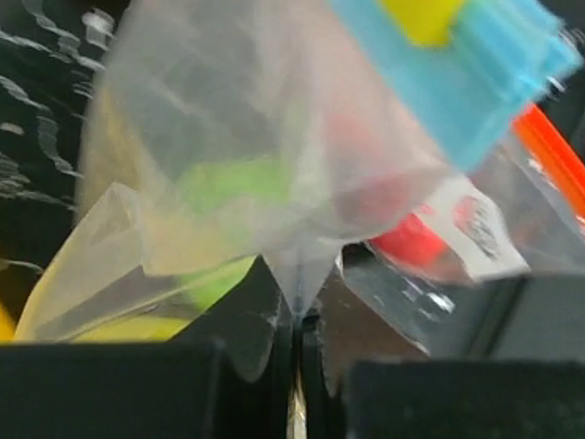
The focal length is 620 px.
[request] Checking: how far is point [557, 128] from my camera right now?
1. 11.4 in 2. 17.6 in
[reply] 2
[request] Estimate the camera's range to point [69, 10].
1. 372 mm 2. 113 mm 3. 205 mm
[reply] 1
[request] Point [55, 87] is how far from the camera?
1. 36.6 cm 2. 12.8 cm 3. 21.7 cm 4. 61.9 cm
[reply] 1
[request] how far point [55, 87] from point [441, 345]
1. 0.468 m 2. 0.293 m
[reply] 2
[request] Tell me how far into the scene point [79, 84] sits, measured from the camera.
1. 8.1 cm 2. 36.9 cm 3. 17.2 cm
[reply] 2
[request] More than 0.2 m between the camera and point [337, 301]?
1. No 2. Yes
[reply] 1
